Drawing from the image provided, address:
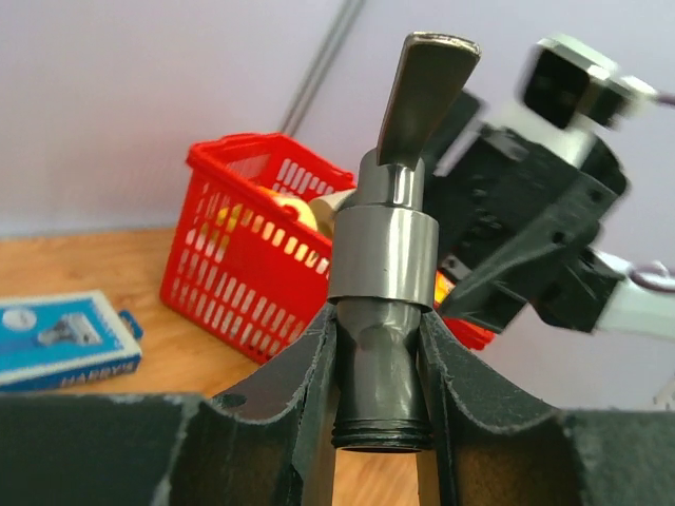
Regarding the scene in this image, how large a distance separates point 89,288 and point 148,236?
7.42 inches

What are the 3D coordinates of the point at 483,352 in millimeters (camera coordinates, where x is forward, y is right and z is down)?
(840, 278, 189)

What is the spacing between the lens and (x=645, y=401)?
0.719 metres

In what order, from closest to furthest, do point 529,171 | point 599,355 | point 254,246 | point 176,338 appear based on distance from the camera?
point 529,171 → point 254,246 → point 176,338 → point 599,355

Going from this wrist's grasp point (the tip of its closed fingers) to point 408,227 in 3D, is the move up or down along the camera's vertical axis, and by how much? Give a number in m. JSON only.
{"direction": "up", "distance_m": 0.025}

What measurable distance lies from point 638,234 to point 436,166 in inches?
24.21

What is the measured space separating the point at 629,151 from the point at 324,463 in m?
0.795

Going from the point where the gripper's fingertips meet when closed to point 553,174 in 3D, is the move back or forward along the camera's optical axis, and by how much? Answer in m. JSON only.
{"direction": "forward", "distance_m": 0.106}

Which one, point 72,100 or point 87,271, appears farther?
point 87,271

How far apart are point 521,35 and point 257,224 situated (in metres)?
0.561

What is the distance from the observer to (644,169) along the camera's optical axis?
2.252 feet

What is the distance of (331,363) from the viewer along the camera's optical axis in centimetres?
10.6

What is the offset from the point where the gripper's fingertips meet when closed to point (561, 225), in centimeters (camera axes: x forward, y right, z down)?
(8.2, 10.5, -3.4)

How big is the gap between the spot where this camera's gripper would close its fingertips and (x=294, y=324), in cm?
48.3

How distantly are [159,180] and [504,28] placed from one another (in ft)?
2.147

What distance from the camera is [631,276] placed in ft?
1.166

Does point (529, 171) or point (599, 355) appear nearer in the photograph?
point (529, 171)

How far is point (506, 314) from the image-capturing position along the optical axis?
249 mm

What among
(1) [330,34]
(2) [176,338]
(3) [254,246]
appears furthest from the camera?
(1) [330,34]

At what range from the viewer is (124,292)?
66.7cm

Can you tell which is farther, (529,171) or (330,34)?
(330,34)

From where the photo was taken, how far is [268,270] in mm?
599

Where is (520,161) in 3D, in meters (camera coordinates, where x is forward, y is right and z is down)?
(0.264, 0.110, -0.055)

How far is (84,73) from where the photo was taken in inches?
24.14

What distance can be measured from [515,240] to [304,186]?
65.3cm

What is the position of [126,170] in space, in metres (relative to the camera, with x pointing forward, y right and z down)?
(0.755, -0.332, -0.131)

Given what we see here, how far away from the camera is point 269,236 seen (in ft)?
1.904
